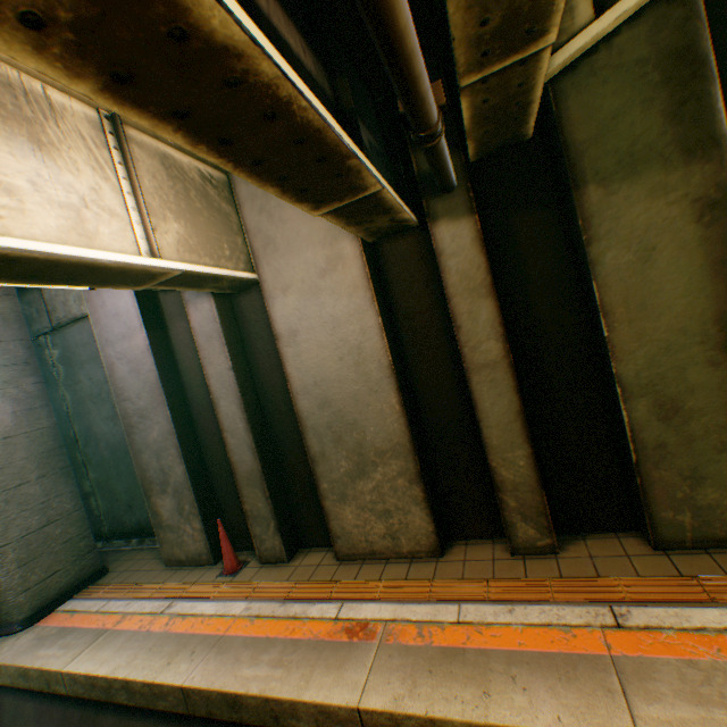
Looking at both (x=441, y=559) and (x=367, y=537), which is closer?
(x=441, y=559)

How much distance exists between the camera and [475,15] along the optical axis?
2117mm

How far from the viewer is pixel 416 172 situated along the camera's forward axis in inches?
162

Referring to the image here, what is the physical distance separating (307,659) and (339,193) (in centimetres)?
441

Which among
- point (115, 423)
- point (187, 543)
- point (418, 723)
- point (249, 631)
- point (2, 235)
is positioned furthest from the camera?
point (115, 423)

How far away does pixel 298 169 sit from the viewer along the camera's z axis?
7.83 feet

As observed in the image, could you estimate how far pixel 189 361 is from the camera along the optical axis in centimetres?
605

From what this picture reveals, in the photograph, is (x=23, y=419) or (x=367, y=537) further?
(x=23, y=419)

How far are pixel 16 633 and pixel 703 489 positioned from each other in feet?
30.7

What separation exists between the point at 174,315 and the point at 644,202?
6.39 metres

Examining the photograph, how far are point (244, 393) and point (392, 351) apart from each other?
92.9 inches

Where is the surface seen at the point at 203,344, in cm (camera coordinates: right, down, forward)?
(-239, -28, 543)

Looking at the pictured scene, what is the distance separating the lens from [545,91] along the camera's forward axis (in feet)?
12.1

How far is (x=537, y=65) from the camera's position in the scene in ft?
9.10

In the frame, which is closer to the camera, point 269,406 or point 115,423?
point 269,406

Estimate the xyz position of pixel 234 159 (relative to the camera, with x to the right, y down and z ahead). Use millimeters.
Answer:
(-741, -1172, 2090)

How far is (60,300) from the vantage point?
24.7 feet

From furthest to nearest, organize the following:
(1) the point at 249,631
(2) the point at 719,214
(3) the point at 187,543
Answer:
(3) the point at 187,543, (1) the point at 249,631, (2) the point at 719,214

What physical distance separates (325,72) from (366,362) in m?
2.92

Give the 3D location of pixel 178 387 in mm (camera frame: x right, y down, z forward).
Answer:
(-3098, 410, 6102)

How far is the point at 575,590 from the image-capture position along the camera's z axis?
141 inches

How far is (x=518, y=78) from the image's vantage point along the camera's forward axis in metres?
2.88

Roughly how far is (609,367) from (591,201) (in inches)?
66.5
